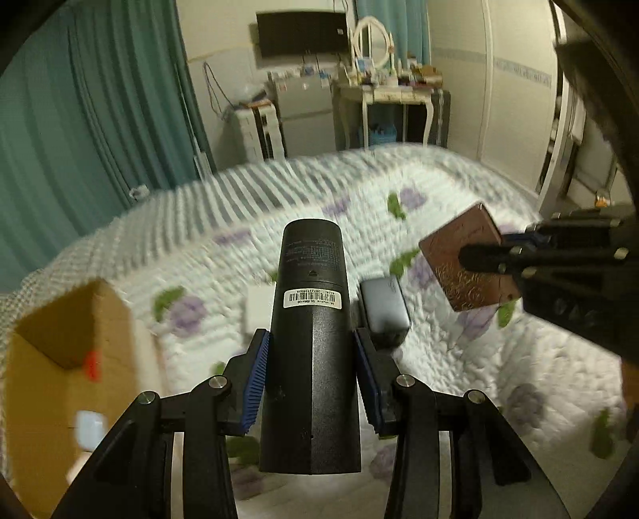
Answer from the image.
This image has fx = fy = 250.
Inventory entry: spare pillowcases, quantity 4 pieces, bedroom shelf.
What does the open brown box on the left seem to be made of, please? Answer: Cardboard
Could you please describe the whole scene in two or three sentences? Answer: A black gripper is holding a black, rounded object with a barcode label above a bed with a quilted floral cover. An open box, a dark grey block and a brown, flat item held by another gripper are nearby. In the background are teal curtains, a wall-mounted screen, a white dressing table with a mirror and pale wardrobe doors.
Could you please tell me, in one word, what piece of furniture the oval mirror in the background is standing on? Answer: Table
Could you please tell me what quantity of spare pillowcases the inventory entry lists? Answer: The entry lists 4 pieces.
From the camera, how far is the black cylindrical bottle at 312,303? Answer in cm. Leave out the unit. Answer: 10.7
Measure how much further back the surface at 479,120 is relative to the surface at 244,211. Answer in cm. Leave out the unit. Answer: 112.3
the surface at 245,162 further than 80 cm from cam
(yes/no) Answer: Yes.
